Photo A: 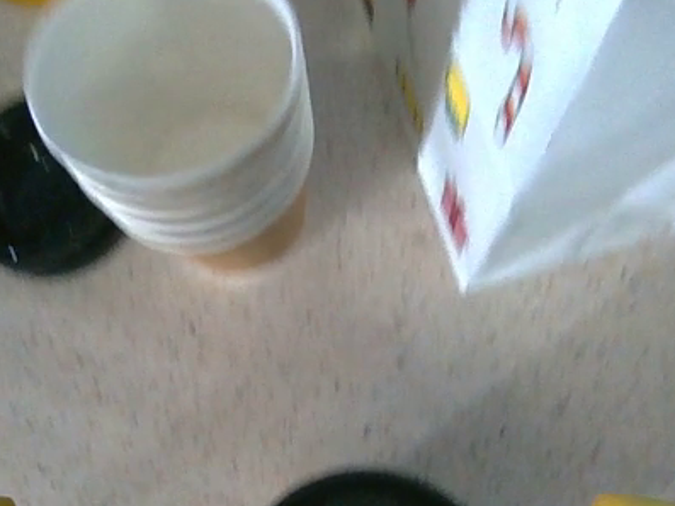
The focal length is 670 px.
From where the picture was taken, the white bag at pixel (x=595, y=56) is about 14 cm away.
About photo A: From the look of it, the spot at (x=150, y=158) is 29 cm from the camera.
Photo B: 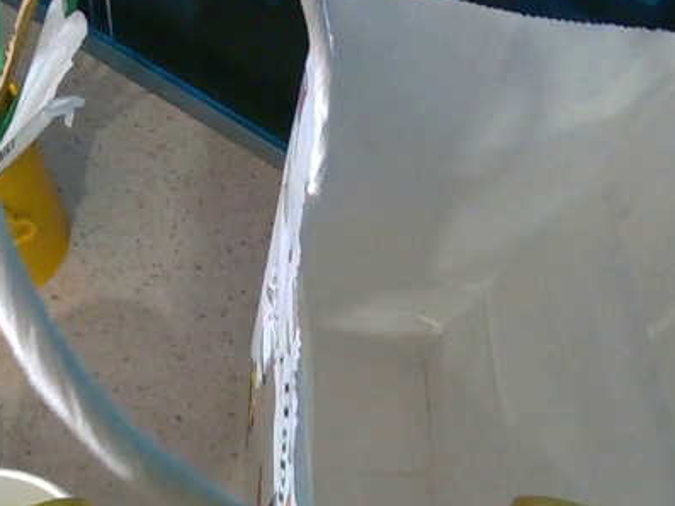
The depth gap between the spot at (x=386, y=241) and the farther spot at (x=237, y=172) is 16 cm.
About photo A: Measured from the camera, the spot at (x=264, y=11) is 22 cm away.
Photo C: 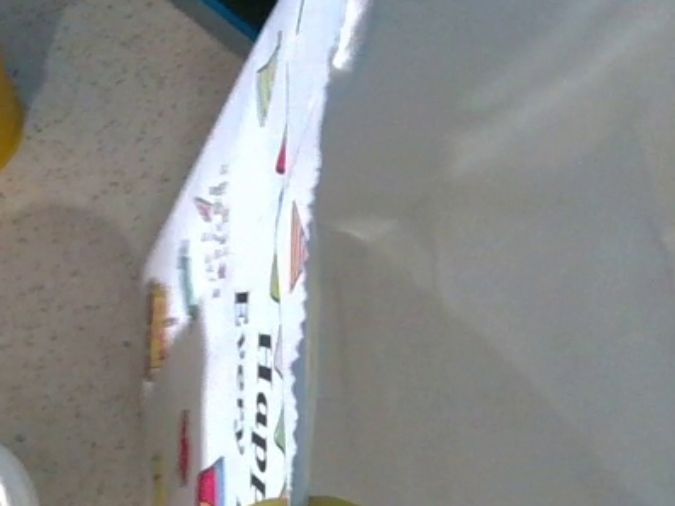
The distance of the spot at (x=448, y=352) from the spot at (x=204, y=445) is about 13 cm.
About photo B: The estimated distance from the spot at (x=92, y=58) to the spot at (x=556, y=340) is 40 cm.
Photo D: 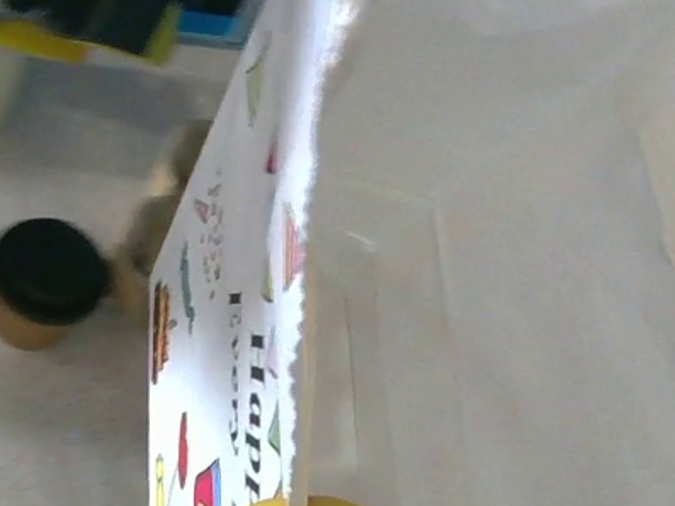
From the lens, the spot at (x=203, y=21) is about 95 cm away.
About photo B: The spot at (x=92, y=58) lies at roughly 50 cm from the camera.
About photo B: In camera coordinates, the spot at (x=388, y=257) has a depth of 33 cm.
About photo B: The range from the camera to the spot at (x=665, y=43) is 20 cm.
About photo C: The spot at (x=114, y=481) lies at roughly 32 cm from the camera.
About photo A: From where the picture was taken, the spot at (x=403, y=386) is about 31 cm away.
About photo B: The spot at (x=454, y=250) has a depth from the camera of 32 cm.
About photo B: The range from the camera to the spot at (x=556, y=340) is 27 cm.
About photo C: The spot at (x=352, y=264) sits 30 cm from the camera.
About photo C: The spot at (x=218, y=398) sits 19 cm from the camera.
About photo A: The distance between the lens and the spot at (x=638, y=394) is 31 cm.
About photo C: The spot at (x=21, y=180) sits 36 cm from the camera.
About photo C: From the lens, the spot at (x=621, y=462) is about 28 cm away.
